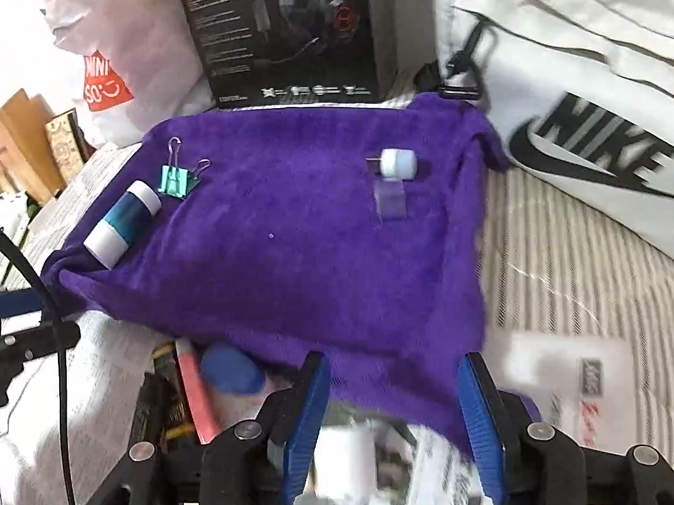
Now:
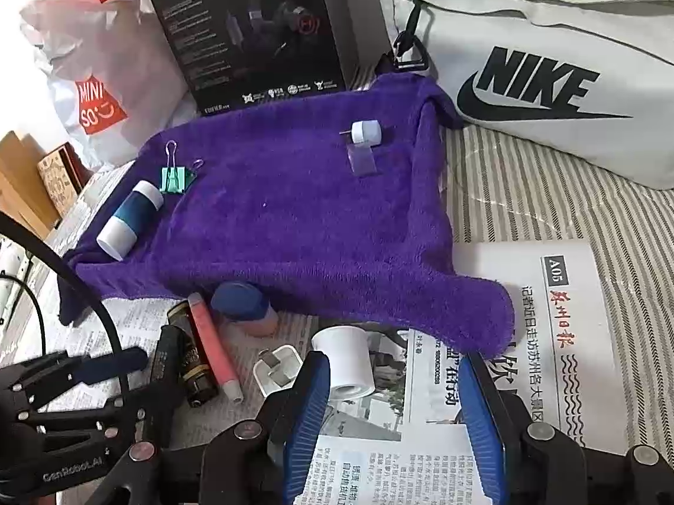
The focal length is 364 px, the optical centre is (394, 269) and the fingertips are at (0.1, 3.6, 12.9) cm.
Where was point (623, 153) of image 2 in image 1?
out of view
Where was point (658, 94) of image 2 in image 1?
out of view
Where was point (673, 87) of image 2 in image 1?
out of view
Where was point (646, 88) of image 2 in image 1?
out of view
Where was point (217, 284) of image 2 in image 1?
[209, 340]
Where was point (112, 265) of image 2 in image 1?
[97, 279]
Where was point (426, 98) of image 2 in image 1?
[474, 135]
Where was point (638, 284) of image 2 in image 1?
[669, 396]
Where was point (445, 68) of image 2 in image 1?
[501, 102]
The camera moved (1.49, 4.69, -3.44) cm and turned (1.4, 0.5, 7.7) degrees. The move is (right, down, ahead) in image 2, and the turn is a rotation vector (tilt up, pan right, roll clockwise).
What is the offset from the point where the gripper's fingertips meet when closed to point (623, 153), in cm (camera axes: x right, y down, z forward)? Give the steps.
Match in image 1: out of view, so can't triangulate
Depth by eye ≈ 23.2 cm
Right of the camera ≈ 17.8 cm
Down from the camera ≈ -9.1 cm
From the fingertips = (right, down, depth) - fingertips = (17.8, -9.1, 23.2) - (0.1, 3.6, 12.9) = (17.7, -12.7, 10.3) cm
Is that point where the fingertips would close? no
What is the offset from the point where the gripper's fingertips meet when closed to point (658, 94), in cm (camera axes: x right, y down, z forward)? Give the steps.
Match in image 1: out of view, so can't triangulate
Depth by eye ≈ 17.7 cm
Right of the camera ≈ 17.9 cm
Down from the camera ≈ -11.9 cm
From the fingertips = (right, down, depth) - fingertips = (17.9, -11.9, 17.7) - (0.1, 3.6, 12.9) = (17.8, -15.5, 4.8) cm
Is that point where the fingertips would close? no
